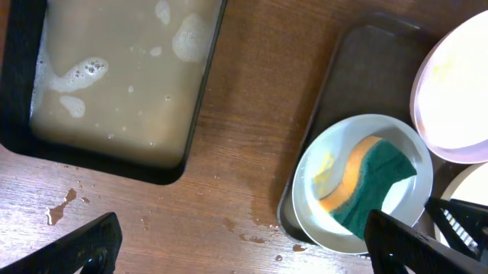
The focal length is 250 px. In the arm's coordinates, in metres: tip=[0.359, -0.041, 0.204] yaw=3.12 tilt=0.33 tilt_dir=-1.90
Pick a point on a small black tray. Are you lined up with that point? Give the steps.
Small black tray: at (383, 46)
Where the gripper would land: (226, 139)
Gap right in the picture ~ 0.195 m
Gap up in the picture ~ 0.115 m
Picture right, in the arm's axes = (cos(yaw), sin(yaw)) = (cos(3.12), sin(3.12)) = (-1.000, 0.022)
Picture up, in the arm's axes = (-sin(yaw), cos(yaw)) = (-0.022, -1.000)
Move = gap right * picture right + gap up * picture up = 0.195 * (-1.000, 0.022) + 0.115 * (-0.022, -1.000) = (-0.198, -0.111) m
Target = tip + move = (0.359, -0.041) + (-0.198, -0.111) = (0.161, -0.152) m
Length of the move = sqrt((-0.198)**2 + (-0.111)**2) = 0.227 m
Lined up (within 0.02 m)? 0.227 >= 0.02, so no
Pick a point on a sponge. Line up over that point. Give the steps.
Sponge: at (378, 166)
Where the gripper would land: (226, 139)
Gap right in the picture ~ 0.182 m
Gap up in the picture ~ -0.029 m
Picture right, in the arm's axes = (cos(yaw), sin(yaw)) = (cos(3.12), sin(3.12)) = (-1.000, 0.022)
Picture up, in the arm's axes = (-sin(yaw), cos(yaw)) = (-0.022, -1.000)
Move = gap right * picture right + gap up * picture up = 0.182 * (-1.000, 0.022) + (-0.029) * (-0.022, -1.000) = (-0.181, 0.033) m
Target = tip + move = (0.359, -0.041) + (-0.181, 0.033) = (0.178, -0.008) m
Length of the move = sqrt((-0.181)**2 + 0.033**2) = 0.184 m
Lined up already (within 0.02 m)? 0.184 >= 0.02, so no
